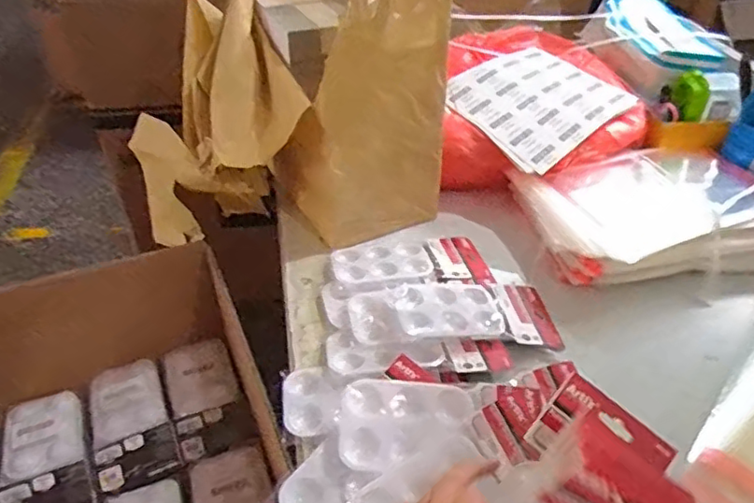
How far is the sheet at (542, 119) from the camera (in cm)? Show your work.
Opposite edges: (445, 89), (639, 101)
True size ~ 29.3 cm
Size in the image = sqrt((639 - 445)**2 + (101 - 89)**2) = 194 px
Focal length ~ 610 px
Distance from the camera = focal length * true size / size in the image = 610 * 29.3 / 194 = 92.1 cm
